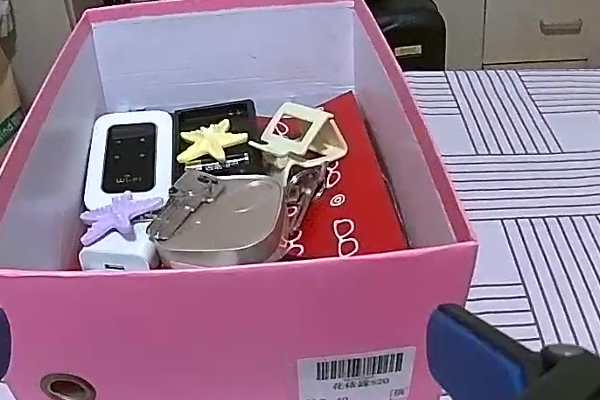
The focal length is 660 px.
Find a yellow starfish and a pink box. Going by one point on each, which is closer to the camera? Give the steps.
Yellow starfish: at (214, 139), depth ≈ 44.9 cm
Pink box: at (203, 317), depth ≈ 24.6 cm
Compare the depths: 24.6 < 44.9
Answer: pink box
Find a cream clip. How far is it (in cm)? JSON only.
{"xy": [302, 134], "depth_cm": 44.6}
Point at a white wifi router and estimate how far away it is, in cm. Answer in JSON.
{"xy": [122, 160], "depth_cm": 45.6}
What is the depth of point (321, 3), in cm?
47.2
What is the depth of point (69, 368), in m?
0.272
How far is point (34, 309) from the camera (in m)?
0.250
